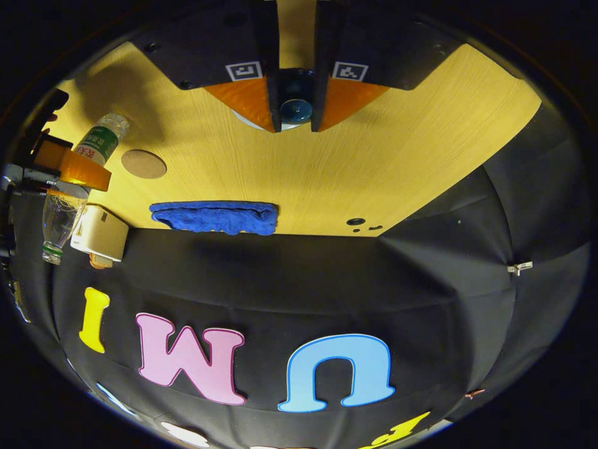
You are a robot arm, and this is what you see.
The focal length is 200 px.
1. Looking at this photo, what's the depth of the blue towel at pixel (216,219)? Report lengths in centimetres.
47.1 cm, roughly.
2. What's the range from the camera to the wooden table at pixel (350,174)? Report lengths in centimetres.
It's roughly 33.4 cm from the lens.
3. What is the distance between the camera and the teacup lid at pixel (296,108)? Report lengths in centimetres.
Its depth is about 11.2 cm.
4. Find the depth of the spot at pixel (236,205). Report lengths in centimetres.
About 42.8 cm.
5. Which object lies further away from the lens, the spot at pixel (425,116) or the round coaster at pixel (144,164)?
I think the round coaster at pixel (144,164).
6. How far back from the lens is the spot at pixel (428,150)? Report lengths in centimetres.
Roughly 24.6 cm.
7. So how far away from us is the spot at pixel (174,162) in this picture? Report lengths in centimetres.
About 27.5 cm.
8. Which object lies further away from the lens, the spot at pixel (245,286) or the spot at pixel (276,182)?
the spot at pixel (245,286)
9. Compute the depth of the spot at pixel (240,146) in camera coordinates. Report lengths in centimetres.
Somewhere near 25.8 cm.
